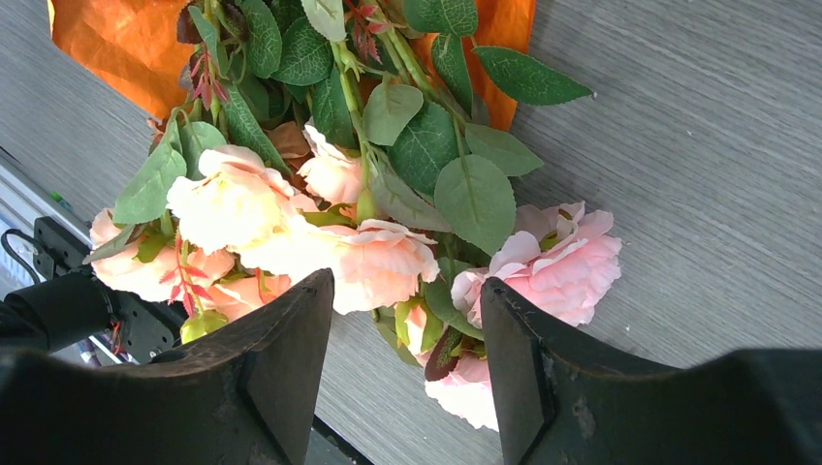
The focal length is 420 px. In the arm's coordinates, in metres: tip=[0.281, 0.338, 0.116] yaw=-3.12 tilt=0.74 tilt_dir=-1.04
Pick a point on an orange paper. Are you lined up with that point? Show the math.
Orange paper: pixel (115, 34)
Spot straight below the gripper: (435, 257)
Error right in the image: about -0.199 m
Error up in the image: about 0.104 m
Image right, in the arm's axes = (cos(yaw), sin(yaw)) = (cos(-3.12), sin(-3.12)) = (-1.000, -0.022)
Image up, in the arm's axes = (-sin(yaw), cos(yaw)) = (0.022, -1.000)
Move = error right * image right + error up * image up = -0.199 * (-1.000, -0.022) + 0.104 * (0.022, -1.000) = (0.201, -0.100) m
Target = tip + move = (0.281, 0.338) + (0.201, -0.100) = (0.482, 0.238) m
Length of the move = sqrt(0.201^2 + (-0.100)^2) = 0.225 m
Lined up (within 0.02 m)? 0.225 >= 0.02, so no
